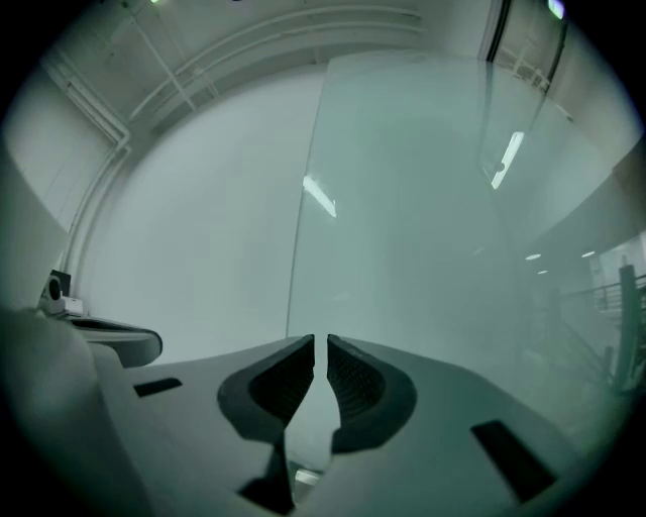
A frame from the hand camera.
Prompt: From this vantage point, how far off is the point at x=289, y=168? No need to be exact. Answer in a sentence.
Response: It's 0.34 m away.

Prompt: closest to cam between the point at x=325, y=140 and the point at x=390, y=167? Answer in a sentence.
Response: The closer one is the point at x=390, y=167.

Prompt: Along the viewing direction, how far away is the point at x=192, y=177? No need to be exact. Tell me briefly.
Response: Roughly 0.30 m from the viewpoint.

Prompt: What's the camera depth reading for the point at x=295, y=158? No need to be exact. Tell me briefly.
Response: Approximately 0.34 m.

Prompt: distance from camera to the point at x=209, y=210? No need to be exact. Tell me briefly.
Response: Approximately 0.30 m.

